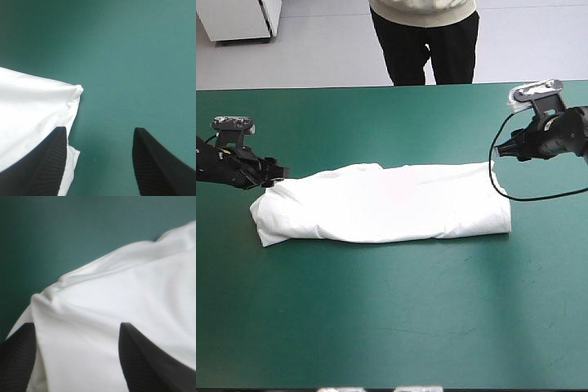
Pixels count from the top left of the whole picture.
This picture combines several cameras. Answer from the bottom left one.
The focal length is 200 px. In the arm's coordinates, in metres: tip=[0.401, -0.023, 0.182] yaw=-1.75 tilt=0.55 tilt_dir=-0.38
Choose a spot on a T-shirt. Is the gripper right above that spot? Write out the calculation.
T-shirt: pixel (131, 289)
Spot straight below the gripper: (69, 330)
Offset right in the image: about 0.076 m
Offset up in the image: about 0.043 m
Image right, in the arm's axes = (cos(yaw), sin(yaw)) = (cos(-1.75), sin(-1.75)) = (-0.178, -0.984)
Image up, in the arm's axes = (-sin(yaw), cos(yaw)) = (0.984, -0.178)
Move = offset right * image right + offset up * image up = 0.076 * (-0.178, -0.984) + 0.043 * (0.984, -0.178) = (0.029, -0.082) m
Goal = tip + move = (0.401, -0.023) + (0.029, -0.082) = (0.430, -0.105) m
Distance to move = sqrt(0.029^2 + (-0.082)^2) = 0.087 m
Lined up (within 0.02 m)? 0.087 >= 0.02, so no
